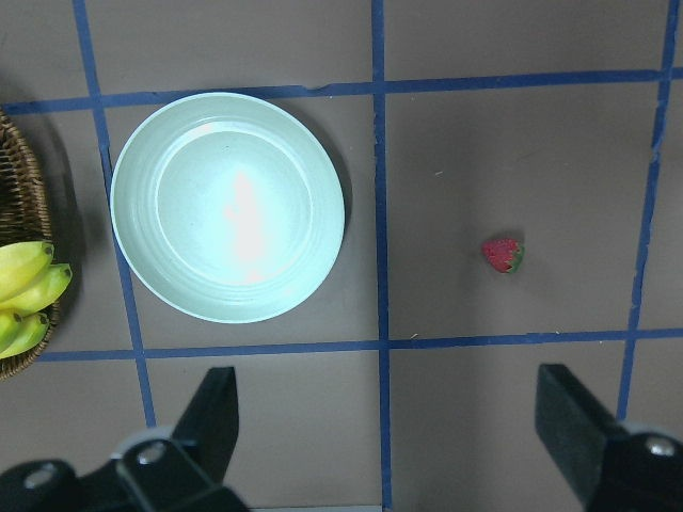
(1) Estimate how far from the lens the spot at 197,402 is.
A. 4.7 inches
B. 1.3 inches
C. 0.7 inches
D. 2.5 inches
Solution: A
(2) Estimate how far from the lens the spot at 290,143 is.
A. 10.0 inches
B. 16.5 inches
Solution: B
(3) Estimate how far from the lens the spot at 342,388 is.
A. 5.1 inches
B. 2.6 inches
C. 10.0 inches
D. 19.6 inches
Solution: D
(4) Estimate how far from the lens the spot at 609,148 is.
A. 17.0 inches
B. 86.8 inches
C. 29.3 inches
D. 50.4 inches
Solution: A
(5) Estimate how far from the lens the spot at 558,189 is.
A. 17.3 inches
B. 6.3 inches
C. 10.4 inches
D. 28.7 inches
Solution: A
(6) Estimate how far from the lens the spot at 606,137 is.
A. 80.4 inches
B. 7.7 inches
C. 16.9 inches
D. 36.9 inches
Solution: C
